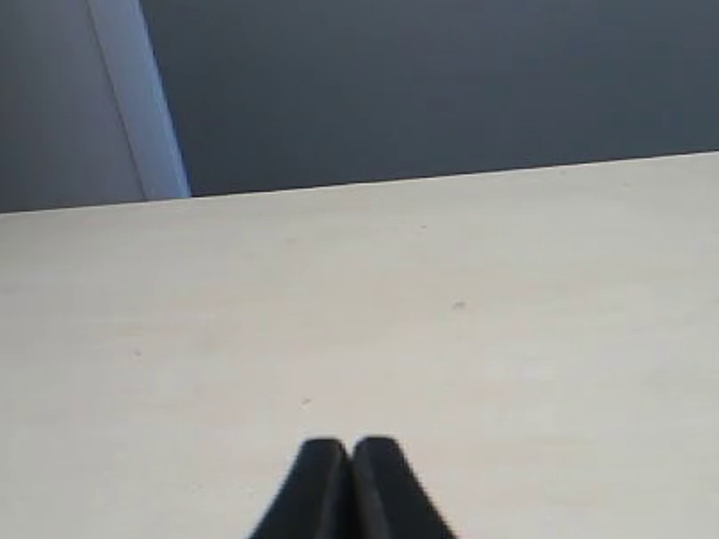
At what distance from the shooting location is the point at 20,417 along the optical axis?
1.605 ft

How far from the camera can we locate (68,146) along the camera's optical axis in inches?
40.70

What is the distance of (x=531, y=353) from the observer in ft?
1.56

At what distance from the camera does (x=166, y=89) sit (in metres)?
0.99

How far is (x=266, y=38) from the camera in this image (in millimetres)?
945

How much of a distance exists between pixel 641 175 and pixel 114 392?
404 mm

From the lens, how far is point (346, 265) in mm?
590

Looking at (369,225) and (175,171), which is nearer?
(369,225)

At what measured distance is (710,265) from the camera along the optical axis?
0.53 meters

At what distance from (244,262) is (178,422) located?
0.575 feet

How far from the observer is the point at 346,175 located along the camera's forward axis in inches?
40.64

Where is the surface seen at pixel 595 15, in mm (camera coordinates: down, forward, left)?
(-259, 904, -240)

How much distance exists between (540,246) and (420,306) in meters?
0.10

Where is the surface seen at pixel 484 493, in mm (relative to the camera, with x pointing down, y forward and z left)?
(99, 388, -55)

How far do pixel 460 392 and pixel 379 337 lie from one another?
73mm

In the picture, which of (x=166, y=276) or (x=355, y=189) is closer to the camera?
(x=166, y=276)

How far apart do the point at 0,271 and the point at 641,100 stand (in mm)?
672

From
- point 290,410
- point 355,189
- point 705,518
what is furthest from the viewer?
point 355,189

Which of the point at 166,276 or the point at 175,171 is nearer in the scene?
the point at 166,276

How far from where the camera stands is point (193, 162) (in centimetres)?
104.0

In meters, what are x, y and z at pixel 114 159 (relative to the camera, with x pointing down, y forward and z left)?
(-0.132, 1.042, 0.292)

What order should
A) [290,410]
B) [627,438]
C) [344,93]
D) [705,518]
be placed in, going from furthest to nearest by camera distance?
[344,93] → [290,410] → [627,438] → [705,518]

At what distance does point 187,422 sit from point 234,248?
0.655ft
